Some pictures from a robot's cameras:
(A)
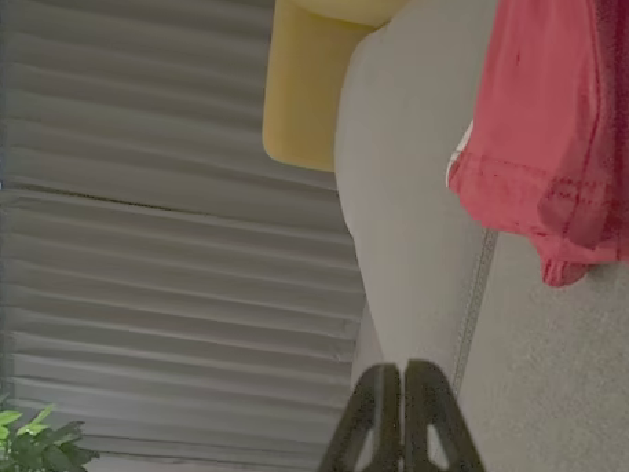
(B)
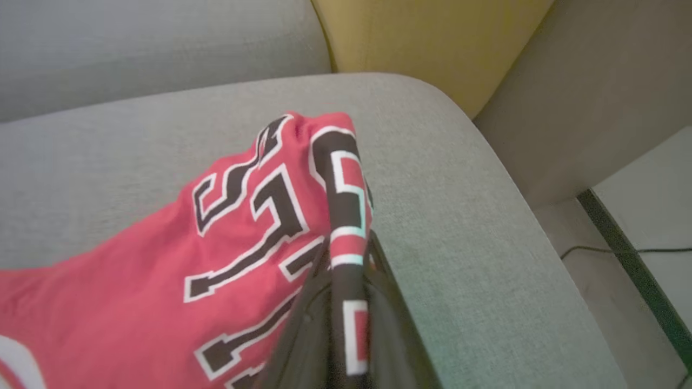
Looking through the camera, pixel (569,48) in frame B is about 0.37 meters away.
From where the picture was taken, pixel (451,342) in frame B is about 0.16 meters away.
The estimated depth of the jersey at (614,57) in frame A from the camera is 0.17 meters.
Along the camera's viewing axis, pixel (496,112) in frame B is 0.53 meters out.
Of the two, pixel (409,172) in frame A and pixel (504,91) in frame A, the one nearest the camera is pixel (504,91) in frame A.
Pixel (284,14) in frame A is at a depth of 2.83 meters.
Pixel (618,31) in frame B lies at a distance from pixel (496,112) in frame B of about 0.22 meters.
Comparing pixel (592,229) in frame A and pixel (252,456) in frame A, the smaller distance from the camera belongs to pixel (592,229) in frame A.
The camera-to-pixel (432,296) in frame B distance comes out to 0.17 meters.
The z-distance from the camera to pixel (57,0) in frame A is 3.69 meters.
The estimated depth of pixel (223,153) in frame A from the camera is 3.90 meters.
